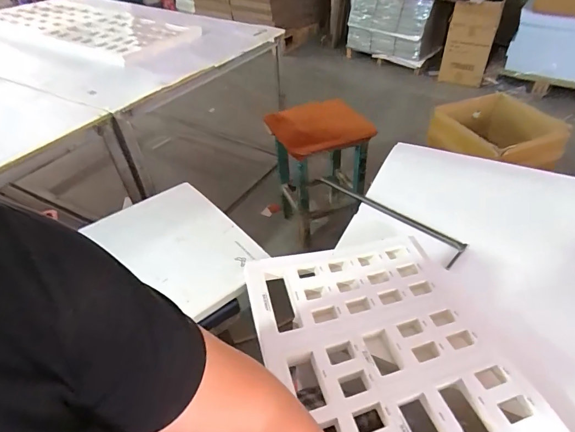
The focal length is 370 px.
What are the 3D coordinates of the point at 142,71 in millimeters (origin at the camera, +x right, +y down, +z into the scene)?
(-484, -488, 1291)

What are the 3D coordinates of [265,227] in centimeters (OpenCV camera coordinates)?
(-10.0, 5.8, 179.5)

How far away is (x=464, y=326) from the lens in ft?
1.985

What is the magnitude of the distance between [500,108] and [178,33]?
4.161 feet

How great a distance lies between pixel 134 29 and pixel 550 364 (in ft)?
5.600

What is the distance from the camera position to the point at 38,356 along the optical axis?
207mm

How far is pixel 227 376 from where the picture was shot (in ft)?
1.036

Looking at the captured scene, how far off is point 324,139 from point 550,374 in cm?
87.1

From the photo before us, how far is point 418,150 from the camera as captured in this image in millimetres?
1065

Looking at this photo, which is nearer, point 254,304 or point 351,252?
point 254,304

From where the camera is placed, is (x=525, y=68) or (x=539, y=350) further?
(x=525, y=68)

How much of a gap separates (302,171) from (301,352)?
108.9 centimetres

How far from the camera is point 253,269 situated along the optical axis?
2.343 ft

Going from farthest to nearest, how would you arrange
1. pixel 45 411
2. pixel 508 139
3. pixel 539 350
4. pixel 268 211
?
pixel 268 211 > pixel 508 139 > pixel 539 350 > pixel 45 411

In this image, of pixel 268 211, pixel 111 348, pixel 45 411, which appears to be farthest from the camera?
pixel 268 211

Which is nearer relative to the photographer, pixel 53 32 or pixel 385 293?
pixel 385 293

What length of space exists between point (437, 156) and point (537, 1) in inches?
74.07

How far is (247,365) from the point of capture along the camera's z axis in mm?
340

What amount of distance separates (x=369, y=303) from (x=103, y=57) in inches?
49.05

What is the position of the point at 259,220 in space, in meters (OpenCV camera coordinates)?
(-0.131, 0.021, 1.790)

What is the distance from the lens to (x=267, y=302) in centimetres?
65.7

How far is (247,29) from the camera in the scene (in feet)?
4.706

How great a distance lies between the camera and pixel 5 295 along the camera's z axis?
19.7 cm
